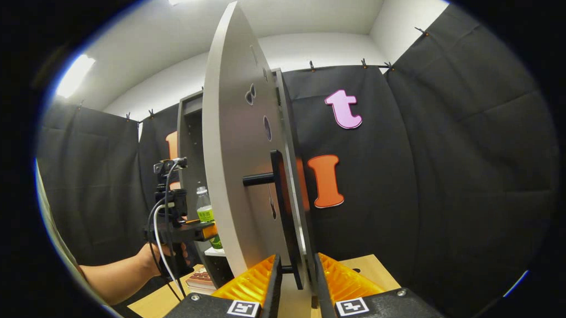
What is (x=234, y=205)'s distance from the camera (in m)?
0.127

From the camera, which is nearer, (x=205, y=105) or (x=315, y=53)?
(x=205, y=105)

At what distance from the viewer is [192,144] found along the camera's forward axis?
0.599m

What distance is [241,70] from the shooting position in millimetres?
200

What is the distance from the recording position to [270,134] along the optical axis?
0.324 m

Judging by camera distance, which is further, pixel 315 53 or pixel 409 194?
pixel 315 53

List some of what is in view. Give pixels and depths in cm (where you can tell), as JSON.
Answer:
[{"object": "white walls", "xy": [321, 49], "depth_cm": 107.9}, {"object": "book", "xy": [201, 281]}, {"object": "wooden table", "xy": [365, 267], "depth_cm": 64.0}]

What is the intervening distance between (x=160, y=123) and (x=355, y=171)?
4.055ft

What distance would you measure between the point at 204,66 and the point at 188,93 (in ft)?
1.057

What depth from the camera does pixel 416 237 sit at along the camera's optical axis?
70.2 centimetres

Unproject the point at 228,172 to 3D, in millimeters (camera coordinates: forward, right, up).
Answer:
(130, -42, -11)

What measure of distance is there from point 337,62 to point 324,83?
304 millimetres

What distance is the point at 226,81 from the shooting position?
0.492 ft

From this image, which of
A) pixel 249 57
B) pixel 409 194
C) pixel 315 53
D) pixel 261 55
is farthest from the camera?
pixel 315 53

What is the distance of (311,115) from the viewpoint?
2.962ft

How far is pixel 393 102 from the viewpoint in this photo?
33.11 inches

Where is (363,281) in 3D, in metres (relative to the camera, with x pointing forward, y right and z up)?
(0.073, 0.047, -0.082)

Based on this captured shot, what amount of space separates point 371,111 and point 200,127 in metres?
0.849
